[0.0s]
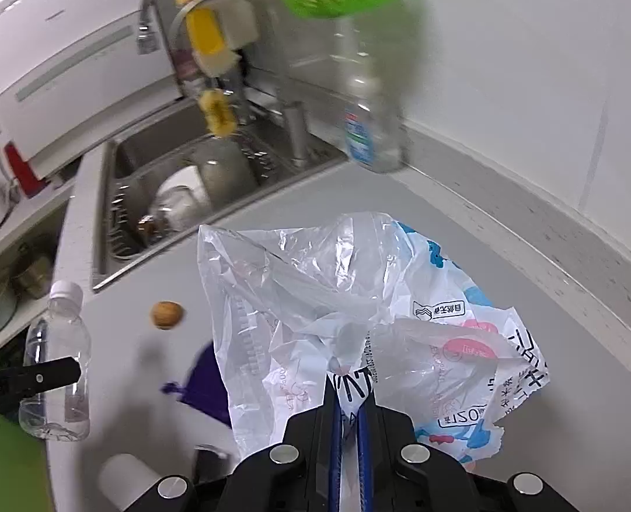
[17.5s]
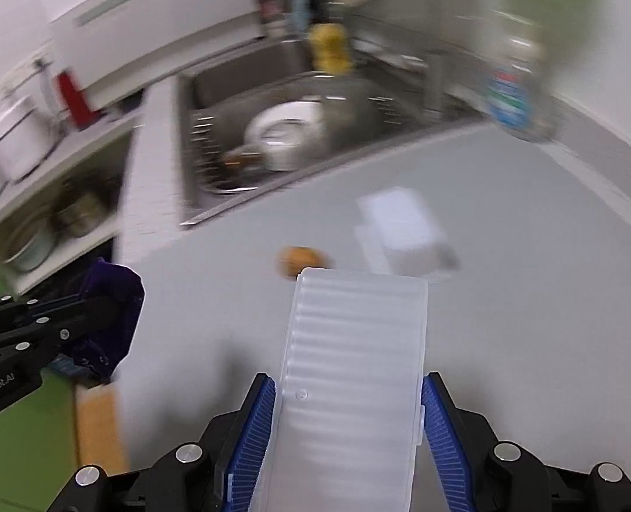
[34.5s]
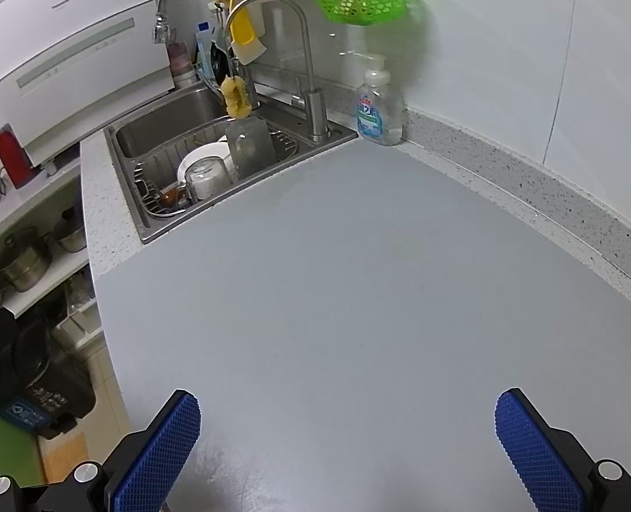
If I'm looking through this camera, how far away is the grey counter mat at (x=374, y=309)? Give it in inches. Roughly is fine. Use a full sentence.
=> The z-distance from the camera to the grey counter mat at (x=374, y=309) is 14 inches.
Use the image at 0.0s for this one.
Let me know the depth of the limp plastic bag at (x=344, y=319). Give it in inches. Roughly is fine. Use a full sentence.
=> Judging by eye, the limp plastic bag at (x=344, y=319) is 5 inches from the camera.
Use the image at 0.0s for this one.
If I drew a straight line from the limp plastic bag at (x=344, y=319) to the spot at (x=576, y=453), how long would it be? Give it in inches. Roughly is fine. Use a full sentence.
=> The segment joining the limp plastic bag at (x=344, y=319) and the spot at (x=576, y=453) has a length of 8 inches.
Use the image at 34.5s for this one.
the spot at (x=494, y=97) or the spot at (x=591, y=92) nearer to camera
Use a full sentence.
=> Of the spot at (x=494, y=97) and the spot at (x=591, y=92), the lower depth value goes to the spot at (x=591, y=92).
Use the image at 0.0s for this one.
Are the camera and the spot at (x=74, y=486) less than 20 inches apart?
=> yes
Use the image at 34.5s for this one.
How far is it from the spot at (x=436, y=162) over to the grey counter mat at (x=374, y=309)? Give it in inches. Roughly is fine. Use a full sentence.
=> A string stretched from the spot at (x=436, y=162) to the grey counter mat at (x=374, y=309) would measure 12 inches.
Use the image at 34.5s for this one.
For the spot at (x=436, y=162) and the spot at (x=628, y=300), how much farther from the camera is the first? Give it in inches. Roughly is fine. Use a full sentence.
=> Behind the spot at (x=628, y=300), at a greater camera distance, sits the spot at (x=436, y=162), by 9 inches.
